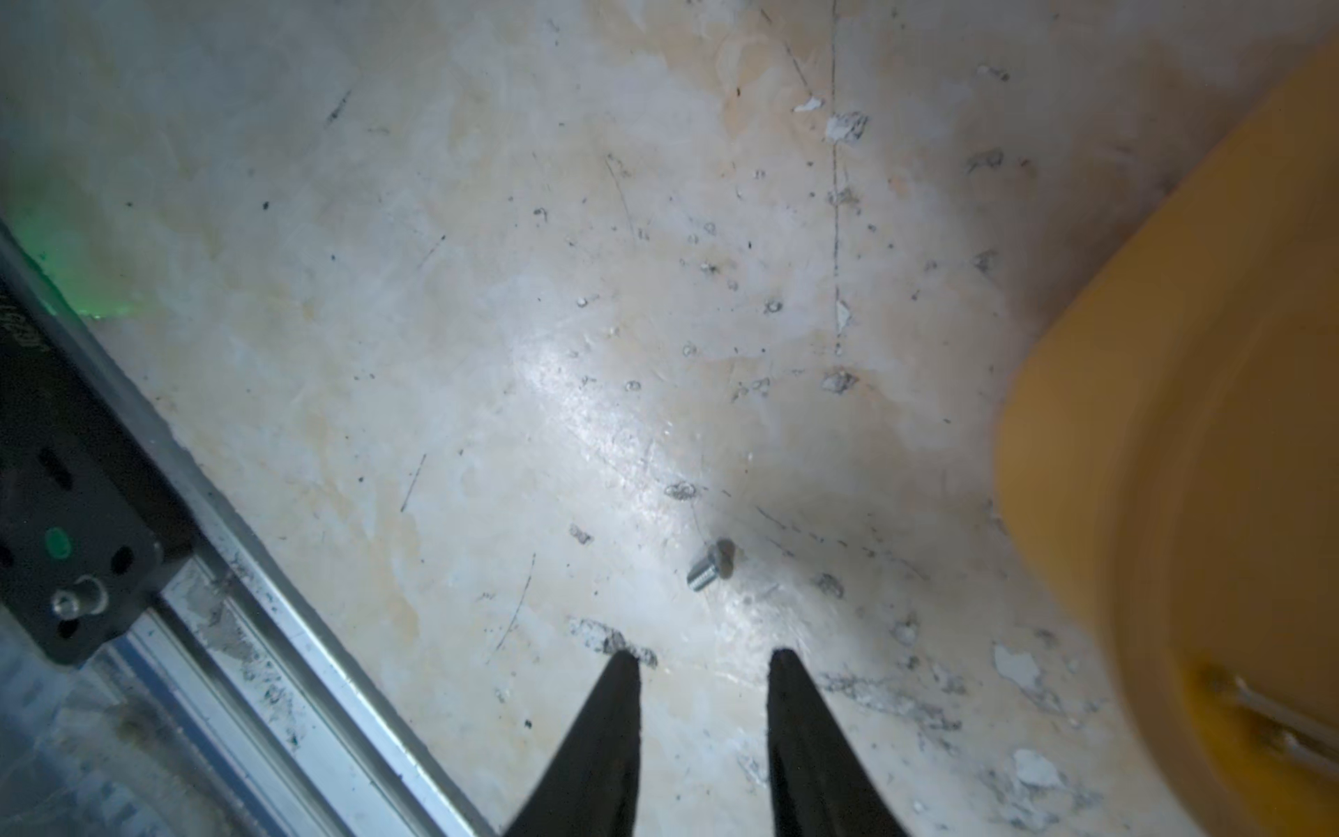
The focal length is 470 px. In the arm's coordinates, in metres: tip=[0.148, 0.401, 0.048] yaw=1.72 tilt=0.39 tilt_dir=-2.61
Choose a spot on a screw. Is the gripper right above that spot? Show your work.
Screw: pixel (713, 568)
Spot straight below the gripper: (699, 591)
Error right in the picture ≈ 0.004 m
Error up in the picture ≈ 0.008 m
Picture right, in the arm's axes = (cos(yaw), sin(yaw)) = (cos(1.72), sin(1.72)) = (-0.149, 0.989)
Picture up, in the arm's axes = (-sin(yaw), cos(yaw)) = (-0.989, -0.149)
Move = error right × picture right + error up × picture up = 0.004 × (-0.149, 0.989) + 0.008 × (-0.989, -0.149) = (-0.009, 0.003) m
Target = tip + move = (0.148, 0.401) + (-0.009, 0.003) = (0.139, 0.404) m
Length of the move = √((-0.009)² + 0.003²) = 0.009 m
Lined up (within 0.02 m)? 0.009 < 0.02, so yes
